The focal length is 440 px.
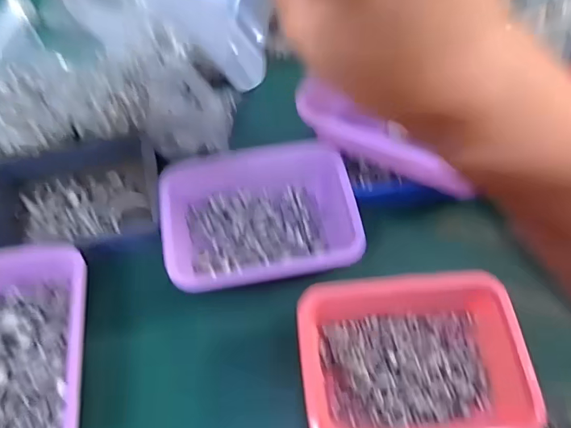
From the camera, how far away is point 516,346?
20.29 inches

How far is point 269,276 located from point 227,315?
0.087m

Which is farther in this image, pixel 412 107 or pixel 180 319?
pixel 180 319

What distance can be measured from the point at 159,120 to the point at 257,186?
0.183 metres

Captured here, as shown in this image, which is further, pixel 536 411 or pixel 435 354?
pixel 435 354

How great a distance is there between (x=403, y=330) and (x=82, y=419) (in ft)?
1.381

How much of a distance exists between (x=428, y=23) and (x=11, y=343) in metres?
0.624

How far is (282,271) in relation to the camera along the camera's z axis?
2.080ft

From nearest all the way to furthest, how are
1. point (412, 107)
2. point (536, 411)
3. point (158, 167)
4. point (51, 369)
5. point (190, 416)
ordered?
point (412, 107)
point (536, 411)
point (51, 369)
point (190, 416)
point (158, 167)

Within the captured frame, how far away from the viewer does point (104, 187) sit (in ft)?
2.319

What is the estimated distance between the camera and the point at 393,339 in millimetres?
567

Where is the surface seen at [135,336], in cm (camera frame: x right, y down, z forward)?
(-20.1, 16.6, 59.5)

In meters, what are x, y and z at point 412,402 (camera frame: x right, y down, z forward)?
(0.157, 0.231, 0.529)

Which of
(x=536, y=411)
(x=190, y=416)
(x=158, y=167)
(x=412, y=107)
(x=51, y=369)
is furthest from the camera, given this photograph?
(x=158, y=167)

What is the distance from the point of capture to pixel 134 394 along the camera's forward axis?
578mm

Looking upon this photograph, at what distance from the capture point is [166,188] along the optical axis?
0.647 m

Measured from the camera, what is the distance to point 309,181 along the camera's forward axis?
0.699 m

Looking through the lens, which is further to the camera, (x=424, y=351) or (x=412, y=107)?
(x=424, y=351)

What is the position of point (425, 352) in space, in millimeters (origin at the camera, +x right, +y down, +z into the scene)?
(182, 179, 560)

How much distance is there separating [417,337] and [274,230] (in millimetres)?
253

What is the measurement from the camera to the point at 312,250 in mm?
647

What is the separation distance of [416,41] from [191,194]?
1.868ft

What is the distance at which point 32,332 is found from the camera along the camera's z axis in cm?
57.3
